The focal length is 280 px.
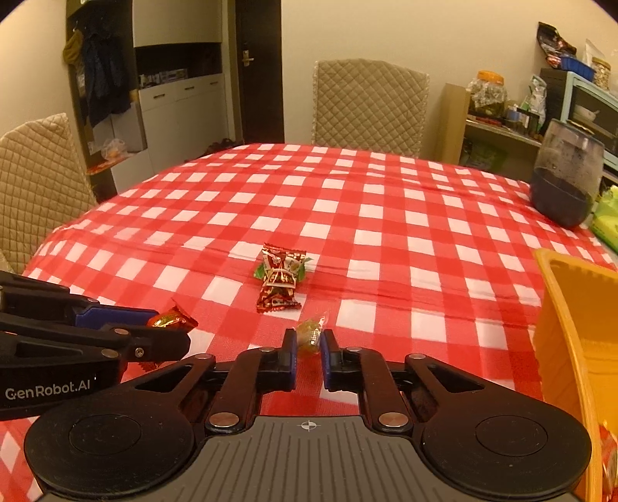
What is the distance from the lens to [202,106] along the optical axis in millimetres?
2306

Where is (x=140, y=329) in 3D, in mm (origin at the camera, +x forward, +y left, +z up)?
(121, 81, -31)

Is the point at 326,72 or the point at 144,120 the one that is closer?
the point at 326,72

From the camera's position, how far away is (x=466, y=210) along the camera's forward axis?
0.337 meters

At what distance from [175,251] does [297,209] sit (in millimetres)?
148

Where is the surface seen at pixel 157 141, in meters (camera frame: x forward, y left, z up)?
(1.933, 1.205, 1.008)

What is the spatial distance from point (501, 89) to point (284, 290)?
1.160 m

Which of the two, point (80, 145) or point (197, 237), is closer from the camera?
point (197, 237)

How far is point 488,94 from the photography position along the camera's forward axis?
77.2 centimetres

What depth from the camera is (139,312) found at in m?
0.150

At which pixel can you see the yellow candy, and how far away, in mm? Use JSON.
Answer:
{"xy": [308, 332], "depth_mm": 138}

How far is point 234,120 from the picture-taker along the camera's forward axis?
279.2 cm

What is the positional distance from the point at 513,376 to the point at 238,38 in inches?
133.58

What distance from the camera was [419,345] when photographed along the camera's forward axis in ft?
0.617

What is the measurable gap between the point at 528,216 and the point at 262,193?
0.395m

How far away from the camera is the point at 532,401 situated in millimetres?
52

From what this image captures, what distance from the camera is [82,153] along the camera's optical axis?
5.100 ft

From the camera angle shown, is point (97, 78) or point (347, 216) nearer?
point (347, 216)
